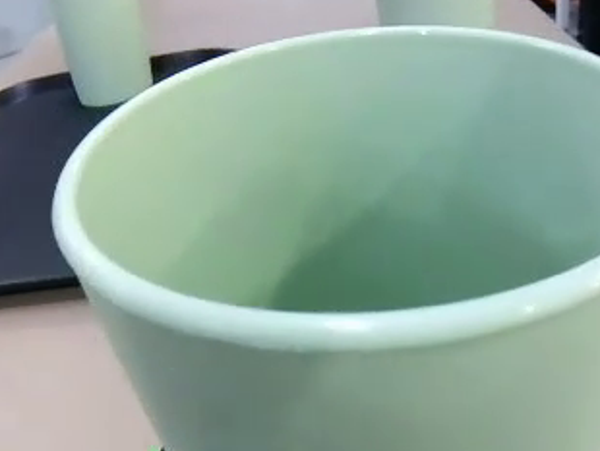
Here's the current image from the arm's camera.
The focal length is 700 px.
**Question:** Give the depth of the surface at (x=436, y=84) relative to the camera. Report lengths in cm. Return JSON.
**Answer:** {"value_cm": 11.5}

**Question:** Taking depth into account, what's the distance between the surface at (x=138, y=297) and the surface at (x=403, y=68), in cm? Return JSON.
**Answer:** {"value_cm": 6.9}

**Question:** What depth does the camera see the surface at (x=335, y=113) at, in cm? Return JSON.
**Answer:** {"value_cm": 11.9}

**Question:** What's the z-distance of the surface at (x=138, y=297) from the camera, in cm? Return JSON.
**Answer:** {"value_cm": 6.5}

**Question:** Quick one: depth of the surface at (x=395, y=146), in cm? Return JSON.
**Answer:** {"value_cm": 12.1}

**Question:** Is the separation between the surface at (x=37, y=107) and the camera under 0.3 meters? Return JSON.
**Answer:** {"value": false}

